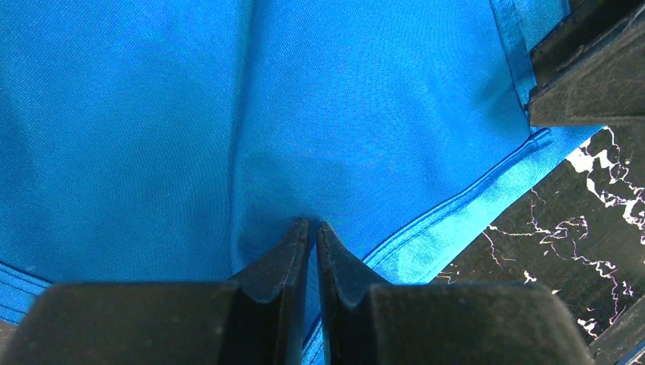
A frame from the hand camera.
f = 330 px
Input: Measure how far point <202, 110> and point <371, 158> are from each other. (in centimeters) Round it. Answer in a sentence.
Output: The Euclidean distance from point <202, 110> to point <371, 158> measures 7 cm.
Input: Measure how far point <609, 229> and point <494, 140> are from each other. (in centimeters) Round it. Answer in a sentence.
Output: The Euclidean distance from point <609, 229> to point <494, 140> measures 14 cm.
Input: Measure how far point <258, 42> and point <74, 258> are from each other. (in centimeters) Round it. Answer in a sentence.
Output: The Euclidean distance from point <258, 42> to point <74, 258> measures 11 cm.
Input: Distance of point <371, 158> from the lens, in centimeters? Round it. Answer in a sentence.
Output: Along the camera's viewing axis, point <371, 158> is 14 cm out.
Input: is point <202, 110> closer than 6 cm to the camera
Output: No.
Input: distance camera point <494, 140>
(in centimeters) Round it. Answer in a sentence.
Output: The range from the camera to point <494, 140> is 16 cm.
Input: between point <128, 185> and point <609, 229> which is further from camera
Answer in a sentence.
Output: Between point <128, 185> and point <609, 229>, the more distant from the lens is point <609, 229>.
